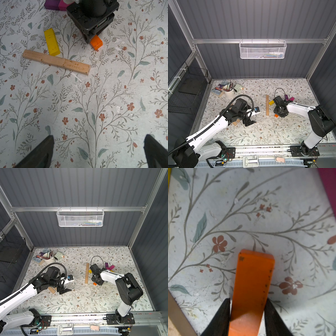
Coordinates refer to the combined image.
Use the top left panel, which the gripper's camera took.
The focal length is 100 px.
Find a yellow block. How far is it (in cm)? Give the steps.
Position in the image: (52, 42)
Endpoints: (47, 29), (55, 56)
Span in pixels = √((55 − 47)² + (56 − 29)²) = 28 px
Physical span ≈ 9.1 cm
Distance from the camera = focal length × physical span / span in pixels = 100 × 9.1 / 28 = 32.5 cm
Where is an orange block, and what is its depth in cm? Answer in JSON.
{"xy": [96, 42], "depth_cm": 28.3}
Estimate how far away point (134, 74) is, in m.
0.260
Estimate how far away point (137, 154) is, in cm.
21.4
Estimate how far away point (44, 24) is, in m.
0.351
